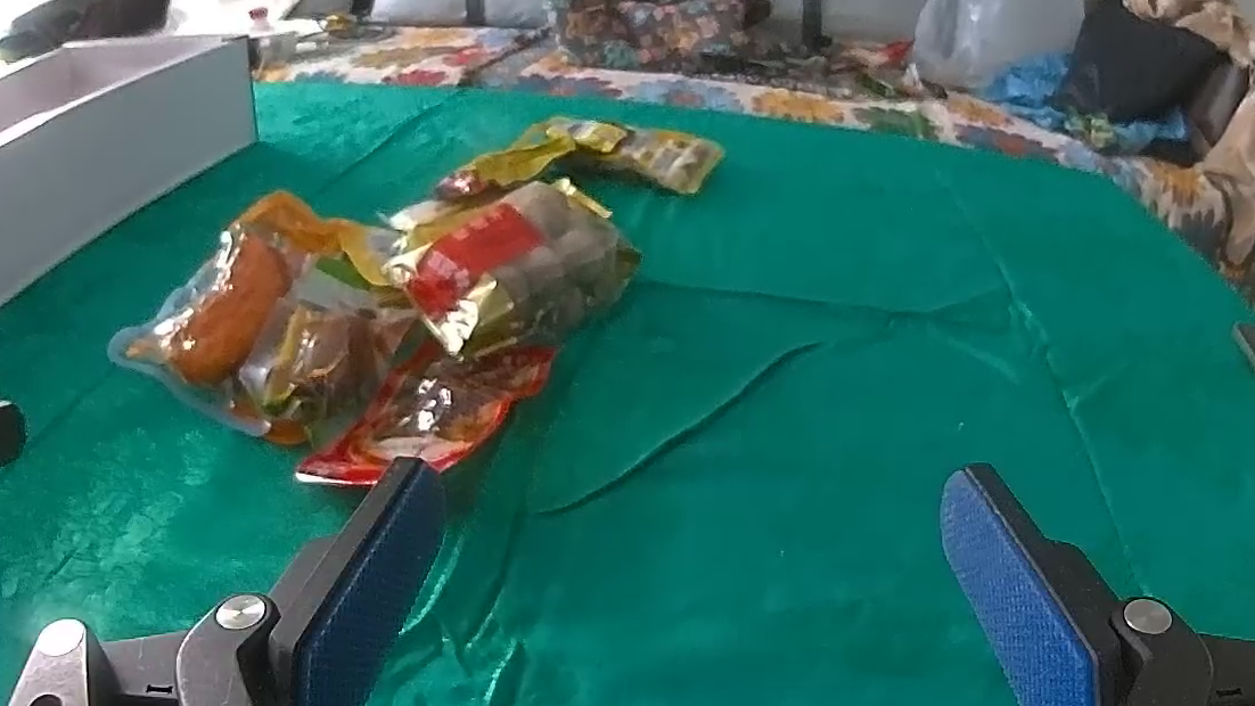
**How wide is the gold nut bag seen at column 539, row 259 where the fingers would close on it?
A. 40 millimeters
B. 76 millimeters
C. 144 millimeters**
B.

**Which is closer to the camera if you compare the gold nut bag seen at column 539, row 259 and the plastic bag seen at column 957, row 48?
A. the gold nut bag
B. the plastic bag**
A.

